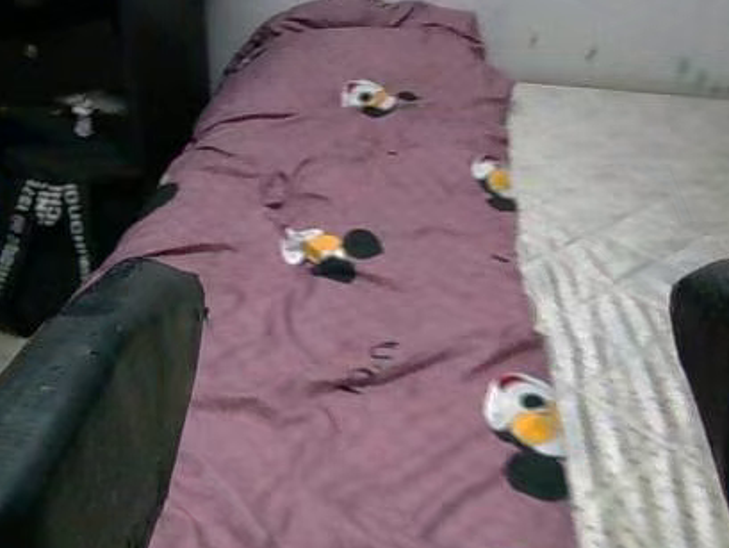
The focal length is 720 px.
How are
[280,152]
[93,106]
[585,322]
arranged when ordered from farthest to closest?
[93,106]
[280,152]
[585,322]

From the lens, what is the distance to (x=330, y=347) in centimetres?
67.1

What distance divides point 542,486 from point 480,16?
1033 millimetres

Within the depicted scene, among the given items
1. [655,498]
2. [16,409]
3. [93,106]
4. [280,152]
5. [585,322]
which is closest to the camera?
[16,409]

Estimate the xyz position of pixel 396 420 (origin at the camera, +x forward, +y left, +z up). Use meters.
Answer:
(0.601, -0.027, -0.120)

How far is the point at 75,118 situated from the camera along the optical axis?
117.5cm

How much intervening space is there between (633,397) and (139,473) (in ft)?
2.12

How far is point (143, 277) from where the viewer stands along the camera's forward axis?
9.1cm

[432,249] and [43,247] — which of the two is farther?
[43,247]

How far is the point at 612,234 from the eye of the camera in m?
0.91

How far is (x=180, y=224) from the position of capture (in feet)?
2.81

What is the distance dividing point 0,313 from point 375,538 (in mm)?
964

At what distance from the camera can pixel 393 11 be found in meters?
1.32

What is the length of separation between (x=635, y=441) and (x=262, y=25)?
104.2 centimetres

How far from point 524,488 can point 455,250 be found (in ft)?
1.09

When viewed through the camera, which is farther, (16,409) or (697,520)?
(697,520)

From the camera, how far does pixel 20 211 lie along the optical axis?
1.15 m

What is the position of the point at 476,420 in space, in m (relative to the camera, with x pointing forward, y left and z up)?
(0.601, -0.093, -0.120)

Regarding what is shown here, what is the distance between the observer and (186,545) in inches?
19.24

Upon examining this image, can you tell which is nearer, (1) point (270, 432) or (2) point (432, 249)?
(1) point (270, 432)

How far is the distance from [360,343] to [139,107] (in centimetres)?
69.2

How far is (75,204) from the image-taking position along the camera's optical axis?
1153 mm

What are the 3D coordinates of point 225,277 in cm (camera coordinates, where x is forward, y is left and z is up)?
(77.2, 14.6, -0.4)
